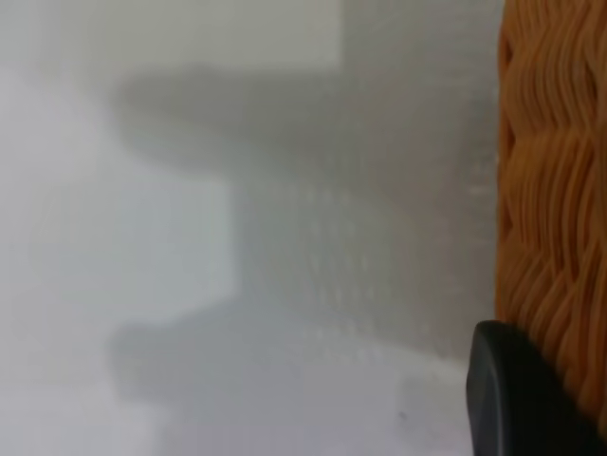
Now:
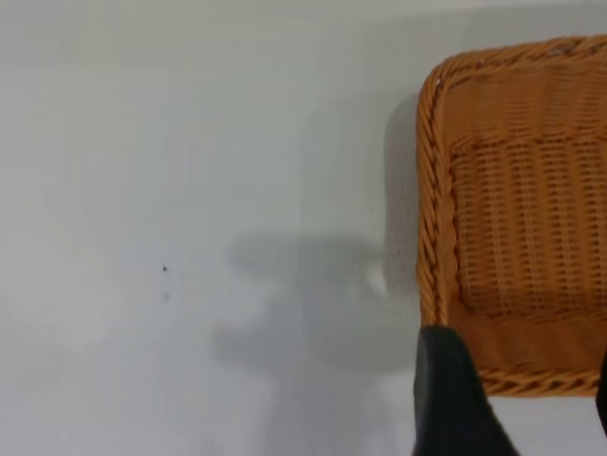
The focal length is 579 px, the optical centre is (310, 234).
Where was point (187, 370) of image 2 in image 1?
out of view
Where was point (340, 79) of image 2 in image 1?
out of view
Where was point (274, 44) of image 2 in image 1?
out of view
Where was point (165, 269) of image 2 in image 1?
out of view
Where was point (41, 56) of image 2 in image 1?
out of view
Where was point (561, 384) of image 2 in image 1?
out of view
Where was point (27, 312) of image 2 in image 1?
out of view
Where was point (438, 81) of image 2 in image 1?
out of view
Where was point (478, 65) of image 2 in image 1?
out of view
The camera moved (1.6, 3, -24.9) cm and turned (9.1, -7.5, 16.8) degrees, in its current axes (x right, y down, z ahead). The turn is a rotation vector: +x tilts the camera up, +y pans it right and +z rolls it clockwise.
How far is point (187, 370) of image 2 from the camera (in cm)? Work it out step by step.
Match in image 1: out of view, so can't triangulate
Depth ≈ 42.4 cm
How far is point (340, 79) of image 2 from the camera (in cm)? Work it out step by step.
Match in image 1: out of view, so can't triangulate
Depth ≈ 43.5 cm
